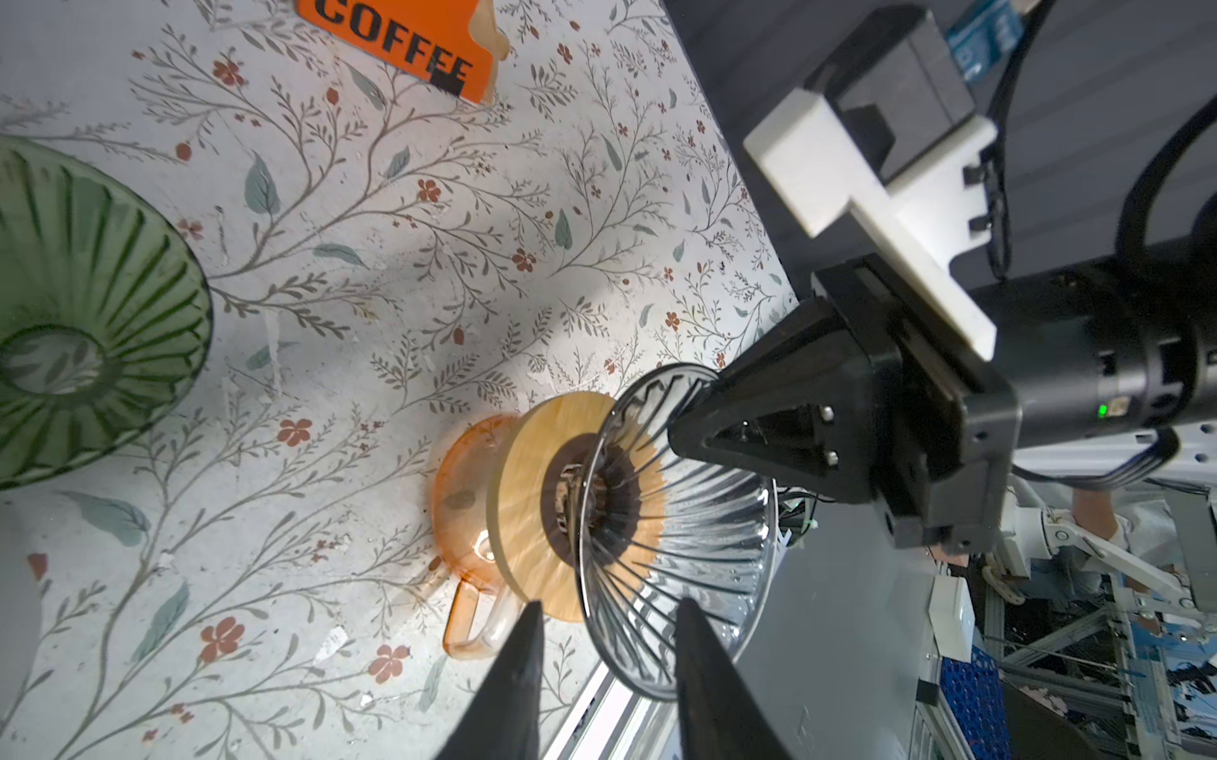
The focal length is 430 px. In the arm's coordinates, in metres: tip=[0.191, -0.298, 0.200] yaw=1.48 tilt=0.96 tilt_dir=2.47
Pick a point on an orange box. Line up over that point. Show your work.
Orange box: at (445, 43)
Spot straight below the gripper: (394, 562)
Gap right in the image ≈ -0.016 m, after correcting for the viewing angle (in raw pixels, the point is right of the landing spot)
Gap up in the image ≈ 0.296 m
Image right, in the arm's axes = (cos(yaw), sin(yaw)) = (cos(1.48), sin(1.48)) = (0.091, 0.996)
Image up, in the arm's axes = (-sin(yaw), cos(yaw)) = (-0.996, 0.091)
Move = gap right × image right + gap up × image up = -0.016 × (0.091, 0.996) + 0.296 × (-0.996, 0.091) = (-0.296, 0.011) m
Target = tip + move = (0.191, -0.298) + (-0.296, 0.011) = (-0.105, -0.287) m
Length of the move = √((-0.296)² + 0.011²) = 0.296 m
Already lined up (within 0.02 m)? 0.296 ≥ 0.02, so no
